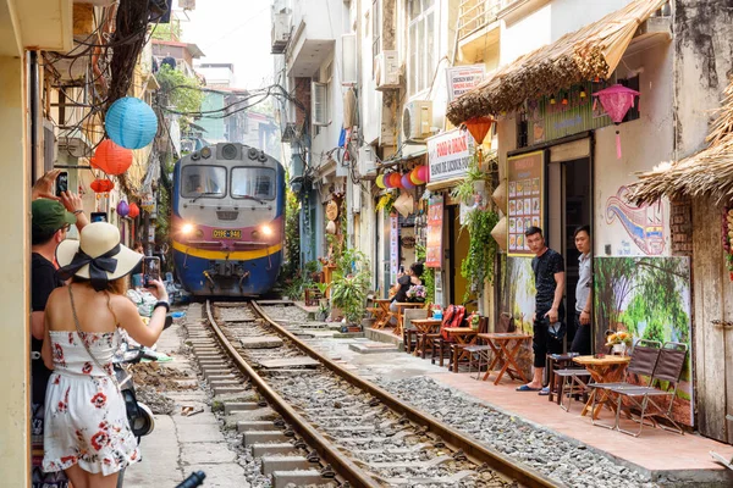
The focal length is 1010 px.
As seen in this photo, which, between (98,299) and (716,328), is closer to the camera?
(98,299)

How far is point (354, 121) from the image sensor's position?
84.2ft

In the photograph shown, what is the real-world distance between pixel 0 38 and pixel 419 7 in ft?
49.9

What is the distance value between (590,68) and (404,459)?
150 inches

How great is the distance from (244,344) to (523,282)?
6398 mm

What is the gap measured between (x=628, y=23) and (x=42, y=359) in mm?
6097

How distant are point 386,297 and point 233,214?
5.49m

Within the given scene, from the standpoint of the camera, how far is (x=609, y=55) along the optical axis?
8.88 m

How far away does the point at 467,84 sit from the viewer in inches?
585

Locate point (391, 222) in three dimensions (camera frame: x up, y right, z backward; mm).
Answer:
(465, 545, -22016)

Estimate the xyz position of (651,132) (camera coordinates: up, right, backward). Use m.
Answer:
(1.05, 2.68, -9.49)

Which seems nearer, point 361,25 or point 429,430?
point 429,430

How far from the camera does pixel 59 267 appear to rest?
487 cm

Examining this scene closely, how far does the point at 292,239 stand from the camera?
38344mm

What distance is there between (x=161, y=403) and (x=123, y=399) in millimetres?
6146

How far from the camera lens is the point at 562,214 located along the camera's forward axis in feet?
39.5

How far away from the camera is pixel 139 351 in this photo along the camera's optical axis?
6312 mm

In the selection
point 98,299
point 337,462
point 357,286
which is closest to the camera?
point 98,299

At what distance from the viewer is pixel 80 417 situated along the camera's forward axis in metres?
4.55

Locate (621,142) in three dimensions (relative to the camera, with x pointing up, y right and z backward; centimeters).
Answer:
(102, 255, -1012)

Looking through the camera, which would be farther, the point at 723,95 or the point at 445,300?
the point at 445,300

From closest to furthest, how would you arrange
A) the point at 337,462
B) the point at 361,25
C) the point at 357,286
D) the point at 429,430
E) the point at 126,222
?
the point at 337,462 → the point at 429,430 → the point at 357,286 → the point at 361,25 → the point at 126,222

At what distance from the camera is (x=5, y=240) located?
477cm
